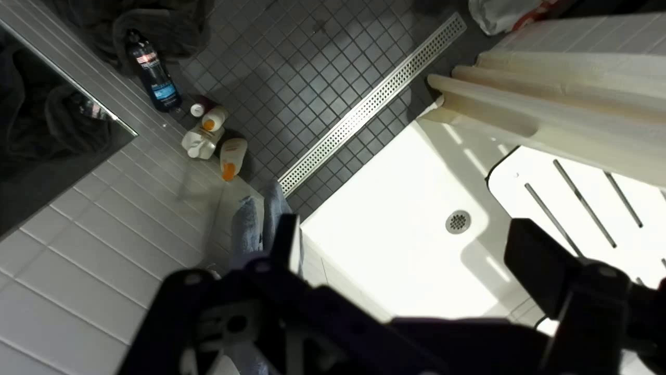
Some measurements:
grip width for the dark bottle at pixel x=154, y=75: 7.5 centimeters
